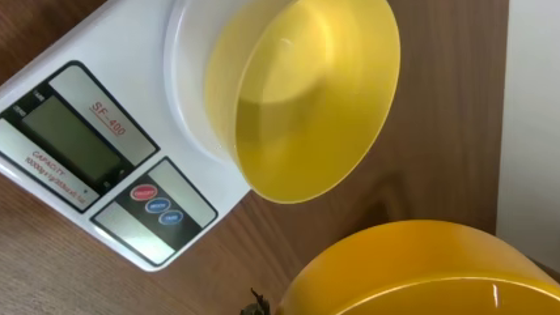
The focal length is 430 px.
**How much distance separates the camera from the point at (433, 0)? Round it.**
40 centimetres.

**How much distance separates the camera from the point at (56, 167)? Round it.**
21 centimetres.

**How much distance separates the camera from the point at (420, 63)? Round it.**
43 centimetres.

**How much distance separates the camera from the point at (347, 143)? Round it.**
27 centimetres.

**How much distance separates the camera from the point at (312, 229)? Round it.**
42 centimetres.

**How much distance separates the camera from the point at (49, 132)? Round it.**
20 centimetres.

